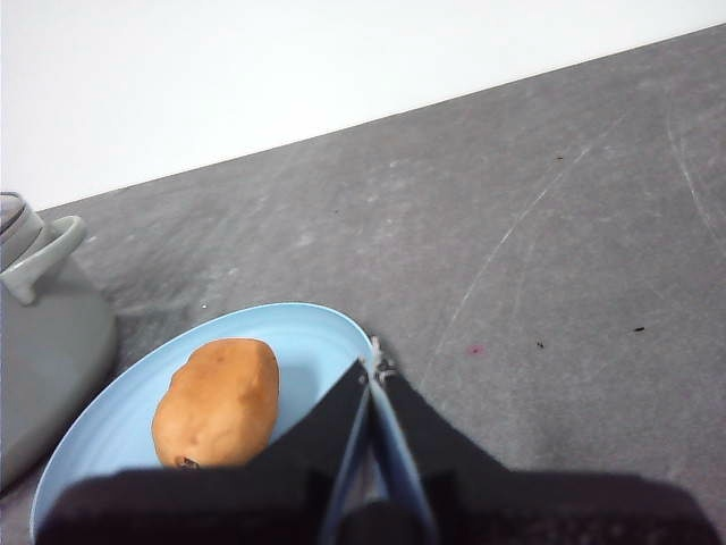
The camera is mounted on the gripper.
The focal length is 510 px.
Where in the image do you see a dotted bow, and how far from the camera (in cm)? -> There isn't a dotted bow in this view.
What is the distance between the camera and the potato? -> Roughly 25 centimeters from the viewpoint.
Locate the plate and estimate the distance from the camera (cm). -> 318,334, 35 centimeters
